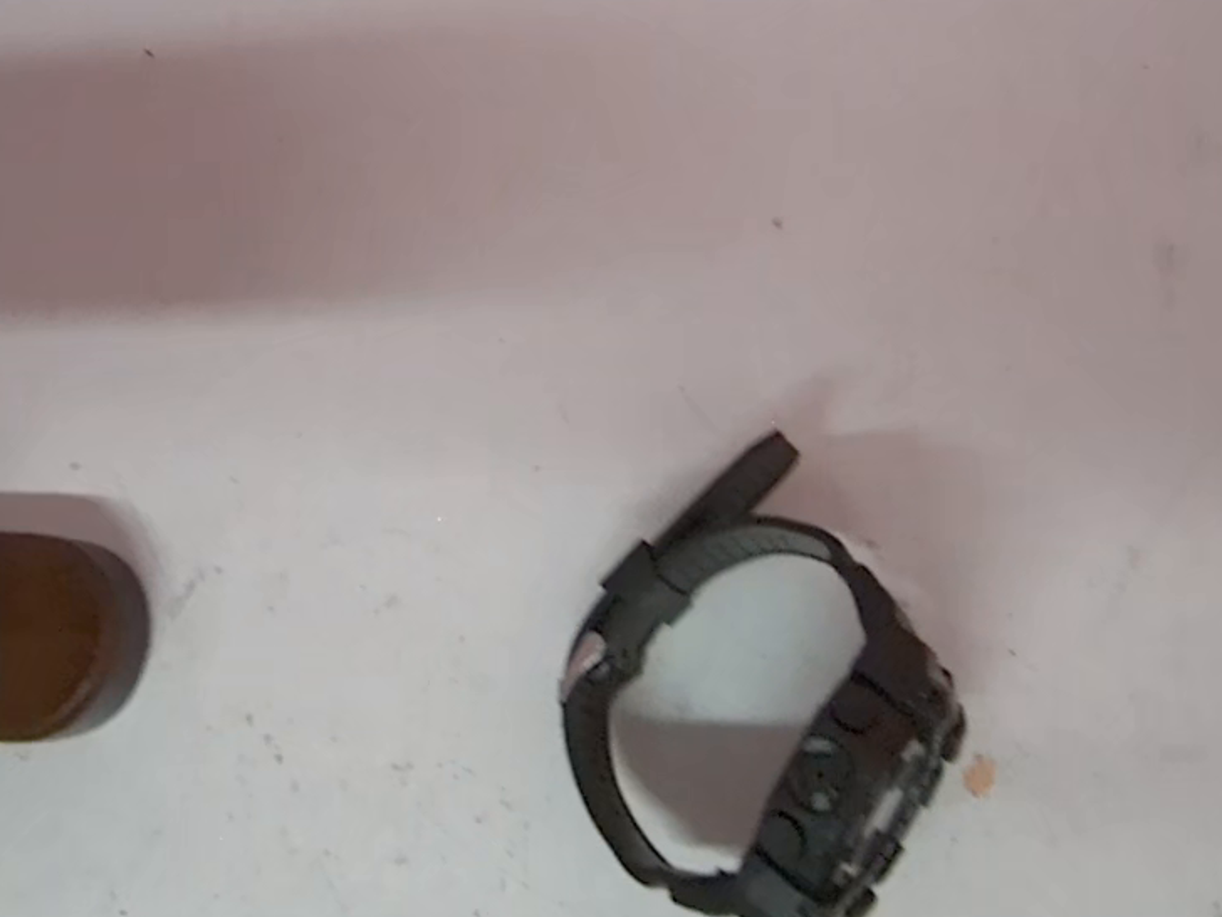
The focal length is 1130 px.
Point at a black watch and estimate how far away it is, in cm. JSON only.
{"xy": [882, 743], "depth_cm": 19.3}
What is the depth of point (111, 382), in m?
0.30
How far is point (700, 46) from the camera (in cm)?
28.4
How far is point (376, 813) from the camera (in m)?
0.26
